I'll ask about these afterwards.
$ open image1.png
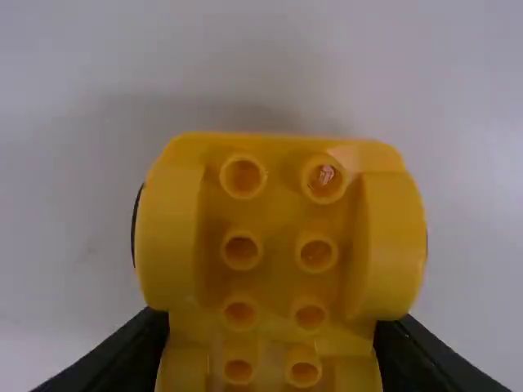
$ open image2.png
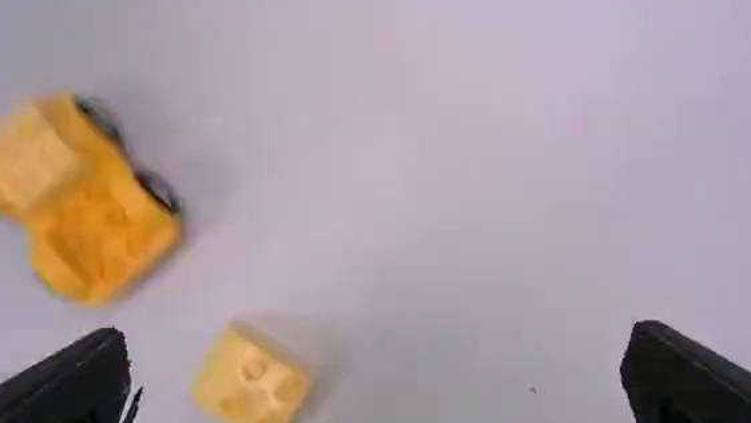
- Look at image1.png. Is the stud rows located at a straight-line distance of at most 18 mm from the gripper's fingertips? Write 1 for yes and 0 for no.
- 0
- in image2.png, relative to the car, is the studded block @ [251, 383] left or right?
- Right
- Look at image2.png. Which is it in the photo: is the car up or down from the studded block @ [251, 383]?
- Up
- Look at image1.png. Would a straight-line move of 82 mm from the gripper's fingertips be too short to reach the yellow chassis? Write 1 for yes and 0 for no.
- 0
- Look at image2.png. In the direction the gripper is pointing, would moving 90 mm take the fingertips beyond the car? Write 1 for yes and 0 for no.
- 0
